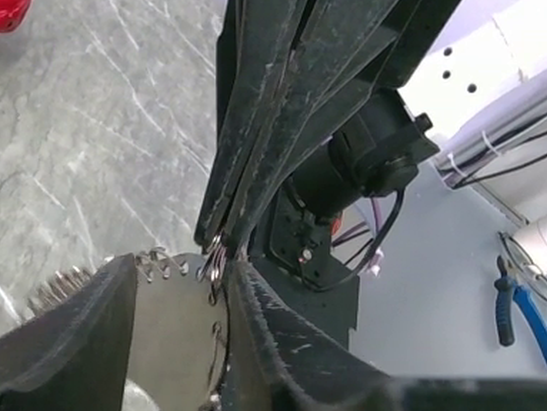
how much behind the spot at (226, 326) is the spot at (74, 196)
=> about 0.242 m
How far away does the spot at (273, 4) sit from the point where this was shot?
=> about 0.123 m
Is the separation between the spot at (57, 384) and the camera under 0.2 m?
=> yes
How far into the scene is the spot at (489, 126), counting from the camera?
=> about 0.813 m
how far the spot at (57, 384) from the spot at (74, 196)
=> about 0.338 m
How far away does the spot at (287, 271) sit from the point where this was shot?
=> about 0.498 m
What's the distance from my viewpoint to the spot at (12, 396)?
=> about 0.058 m
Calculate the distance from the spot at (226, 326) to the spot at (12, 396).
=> about 0.094 m
